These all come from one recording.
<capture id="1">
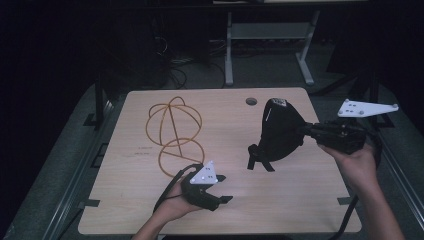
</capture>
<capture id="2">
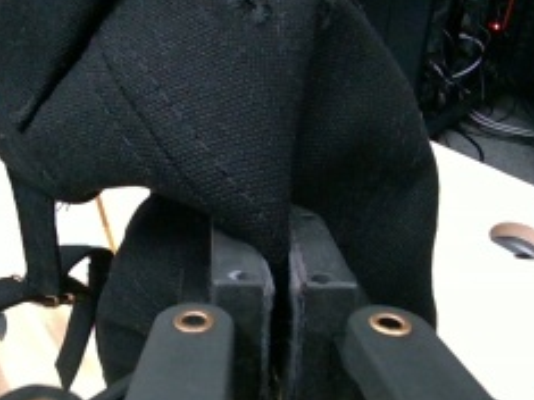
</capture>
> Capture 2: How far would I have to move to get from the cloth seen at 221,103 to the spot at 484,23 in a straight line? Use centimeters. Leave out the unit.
200.7
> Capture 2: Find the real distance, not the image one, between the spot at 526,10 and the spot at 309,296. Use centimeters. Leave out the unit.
209.1
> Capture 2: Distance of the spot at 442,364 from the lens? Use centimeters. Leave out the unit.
6.3
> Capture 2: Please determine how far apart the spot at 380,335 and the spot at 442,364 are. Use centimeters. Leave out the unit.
0.9
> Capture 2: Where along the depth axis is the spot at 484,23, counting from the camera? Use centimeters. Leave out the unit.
183.5
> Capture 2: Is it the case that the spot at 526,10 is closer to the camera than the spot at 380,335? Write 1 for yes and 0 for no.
0
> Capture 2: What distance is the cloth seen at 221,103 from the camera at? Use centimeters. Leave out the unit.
8.3
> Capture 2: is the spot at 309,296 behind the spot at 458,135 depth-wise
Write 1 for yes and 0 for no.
0
